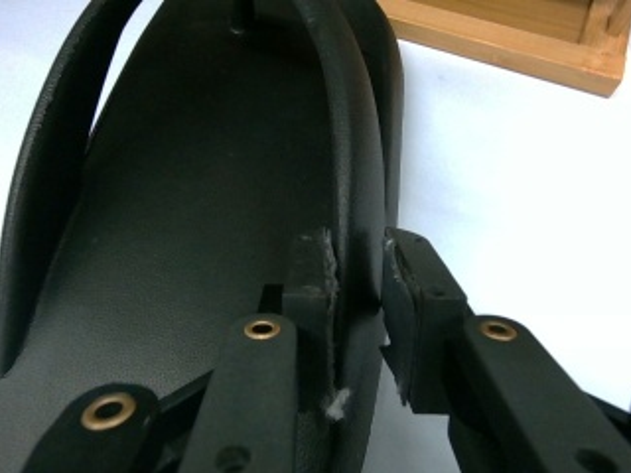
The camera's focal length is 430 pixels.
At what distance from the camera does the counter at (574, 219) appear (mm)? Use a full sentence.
Seen from the camera, the counter at (574, 219) lies at a depth of 156 millimetres.

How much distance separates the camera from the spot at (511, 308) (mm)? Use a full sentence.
The distance between the lens and the spot at (511, 308) is 137 millimetres.

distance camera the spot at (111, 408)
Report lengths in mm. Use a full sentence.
The camera is separated from the spot at (111, 408) by 59 millimetres.

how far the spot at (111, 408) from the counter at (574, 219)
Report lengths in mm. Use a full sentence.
The spot at (111, 408) and the counter at (574, 219) sit about 160 millimetres from each other.

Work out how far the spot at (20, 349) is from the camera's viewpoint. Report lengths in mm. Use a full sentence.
In this image, the depth of the spot at (20, 349) is roughly 124 millimetres.

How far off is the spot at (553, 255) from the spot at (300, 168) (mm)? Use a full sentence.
The estimated distance from the spot at (553, 255) to the spot at (300, 168) is 95 millimetres.

